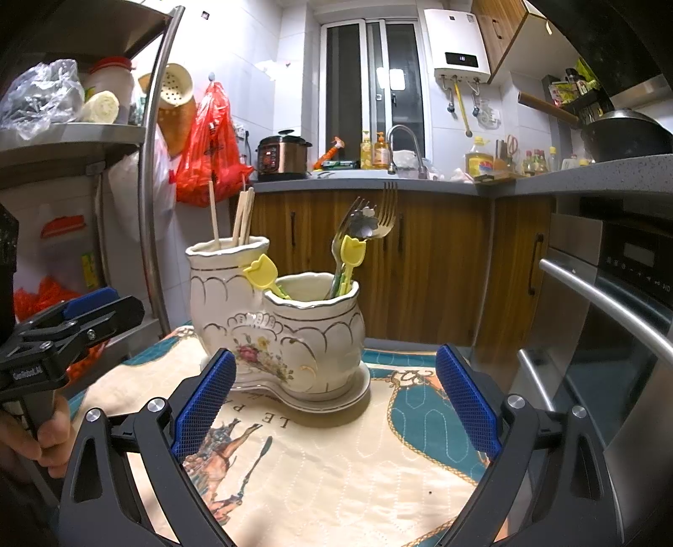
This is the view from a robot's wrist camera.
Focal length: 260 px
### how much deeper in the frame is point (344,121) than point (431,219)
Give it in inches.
about 24.7 in

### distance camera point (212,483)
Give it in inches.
about 5.2 in

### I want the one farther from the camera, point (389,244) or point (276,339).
point (389,244)

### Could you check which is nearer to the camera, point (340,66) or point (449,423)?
point (449,423)

